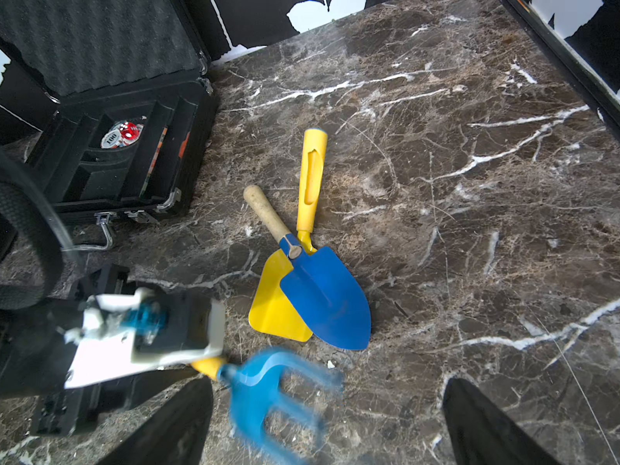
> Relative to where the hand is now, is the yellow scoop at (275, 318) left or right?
Left.
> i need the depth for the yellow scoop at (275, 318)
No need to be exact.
~26 cm.
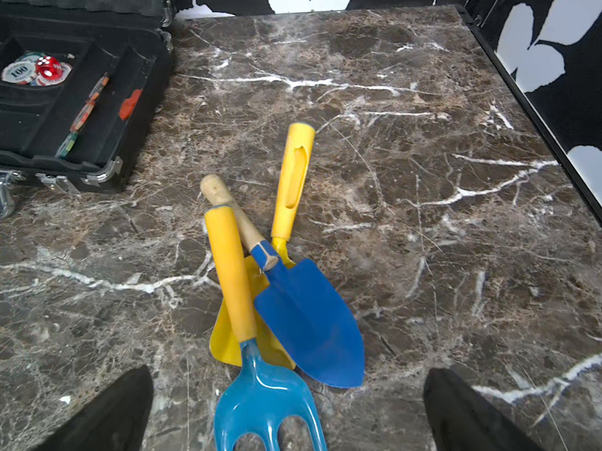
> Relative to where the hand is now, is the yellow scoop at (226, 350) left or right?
Left.
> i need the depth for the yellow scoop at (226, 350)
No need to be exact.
~22 cm.
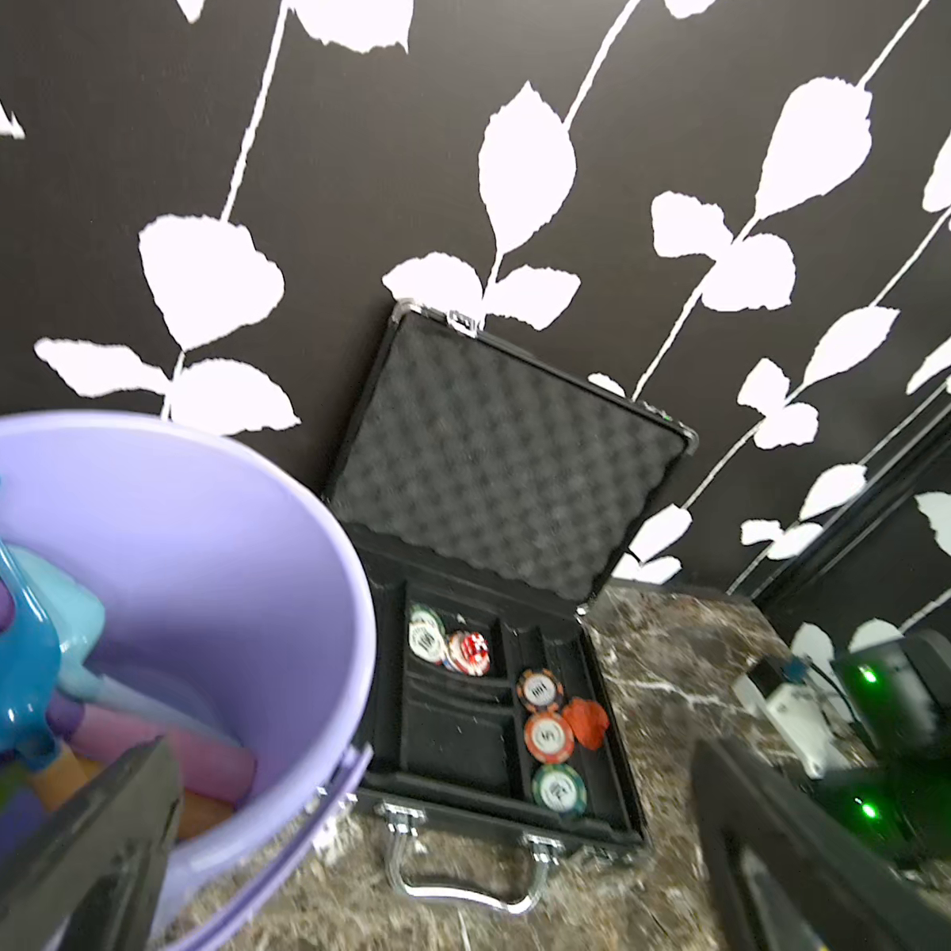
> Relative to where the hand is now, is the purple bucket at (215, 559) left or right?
Left.
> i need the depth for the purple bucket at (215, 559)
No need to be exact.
~31 cm.
